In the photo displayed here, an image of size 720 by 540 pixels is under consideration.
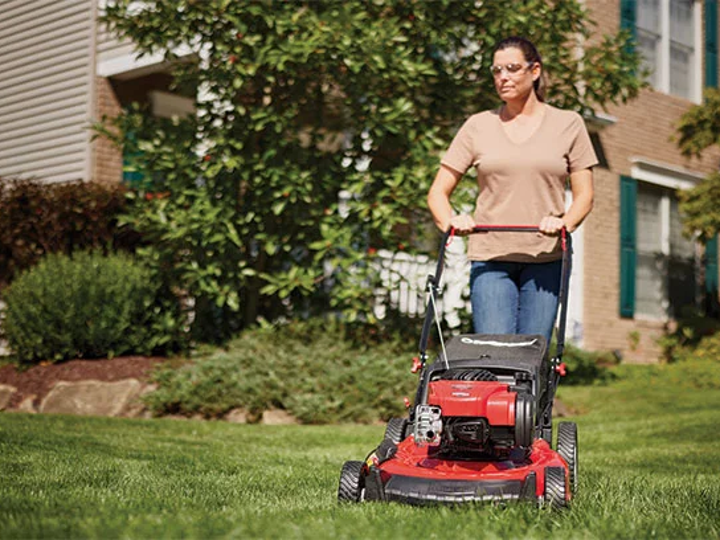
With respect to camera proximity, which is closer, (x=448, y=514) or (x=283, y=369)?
(x=448, y=514)

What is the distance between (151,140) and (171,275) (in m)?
1.23

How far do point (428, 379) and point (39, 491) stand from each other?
4.95ft

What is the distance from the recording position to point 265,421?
818 cm

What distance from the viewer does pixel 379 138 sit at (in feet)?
28.5

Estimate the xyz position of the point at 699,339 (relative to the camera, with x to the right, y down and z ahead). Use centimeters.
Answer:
(464, 95, 1371)

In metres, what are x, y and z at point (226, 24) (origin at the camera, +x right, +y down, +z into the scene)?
(-1.15, -2.12, 8.74)

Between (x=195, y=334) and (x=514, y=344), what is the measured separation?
5.99 m

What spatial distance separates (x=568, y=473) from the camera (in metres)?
3.66

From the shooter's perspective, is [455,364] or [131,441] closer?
[455,364]

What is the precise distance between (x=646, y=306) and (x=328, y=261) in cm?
692

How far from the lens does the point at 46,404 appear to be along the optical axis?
888cm

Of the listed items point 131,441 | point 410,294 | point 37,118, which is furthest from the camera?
point 37,118

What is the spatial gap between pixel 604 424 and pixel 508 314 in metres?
4.14

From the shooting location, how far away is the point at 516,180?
14.3ft

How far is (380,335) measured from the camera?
9.16m

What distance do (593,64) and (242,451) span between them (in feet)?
17.6

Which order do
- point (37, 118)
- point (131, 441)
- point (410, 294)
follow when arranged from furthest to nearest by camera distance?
point (37, 118), point (410, 294), point (131, 441)

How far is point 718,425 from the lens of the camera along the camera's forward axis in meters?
7.61

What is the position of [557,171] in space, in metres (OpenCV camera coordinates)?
(0.86, -0.43, 4.36)

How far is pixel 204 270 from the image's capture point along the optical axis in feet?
28.5

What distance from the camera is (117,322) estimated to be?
9.32m

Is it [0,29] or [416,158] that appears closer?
[416,158]
